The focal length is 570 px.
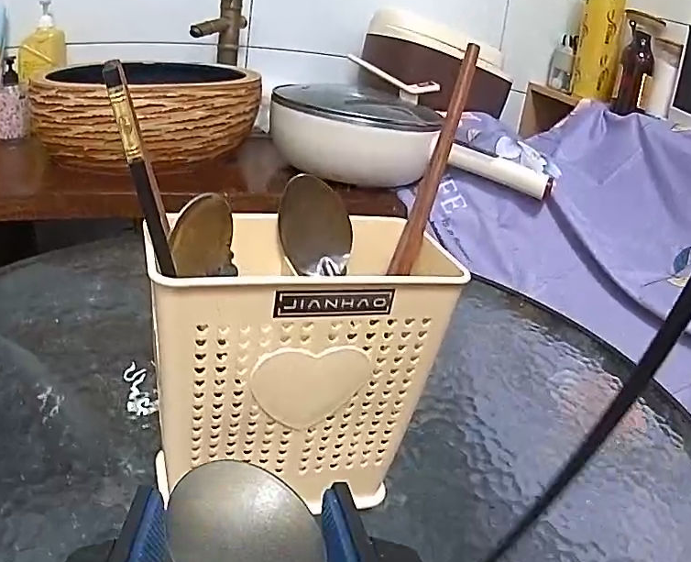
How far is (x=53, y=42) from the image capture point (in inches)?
36.86

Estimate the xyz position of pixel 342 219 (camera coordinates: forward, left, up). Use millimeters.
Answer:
(288, 1, 31)

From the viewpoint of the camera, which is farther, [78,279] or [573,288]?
[573,288]

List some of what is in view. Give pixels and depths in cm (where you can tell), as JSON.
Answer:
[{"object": "purple flowered cloth", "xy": [637, 223], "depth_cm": 88.6}, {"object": "cream perforated utensil holder", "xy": [310, 370], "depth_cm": 24.9}, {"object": "white pot", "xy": [358, 132], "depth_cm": 79.8}, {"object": "woven basin", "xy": [148, 114]}, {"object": "metal spoon", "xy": [246, 545], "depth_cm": 12.3}]

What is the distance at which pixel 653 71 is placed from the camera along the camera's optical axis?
1017 millimetres

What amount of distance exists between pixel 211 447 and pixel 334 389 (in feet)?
0.220

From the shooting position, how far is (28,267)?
20.02 inches

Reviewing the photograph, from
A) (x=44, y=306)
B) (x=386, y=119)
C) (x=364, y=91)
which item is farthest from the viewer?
(x=364, y=91)

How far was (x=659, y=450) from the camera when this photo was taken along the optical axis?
1.394ft

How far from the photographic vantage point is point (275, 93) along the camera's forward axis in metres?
0.853

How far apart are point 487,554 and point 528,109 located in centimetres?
127.0

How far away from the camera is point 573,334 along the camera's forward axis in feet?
1.914

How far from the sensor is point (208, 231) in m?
0.258

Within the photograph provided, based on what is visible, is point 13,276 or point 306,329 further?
point 13,276

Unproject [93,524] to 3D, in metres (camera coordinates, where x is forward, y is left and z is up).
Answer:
(0.266, 0.136, -0.133)

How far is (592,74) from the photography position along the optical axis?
3.777 ft

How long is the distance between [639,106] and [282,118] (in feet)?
2.485

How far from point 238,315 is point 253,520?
10.8 centimetres
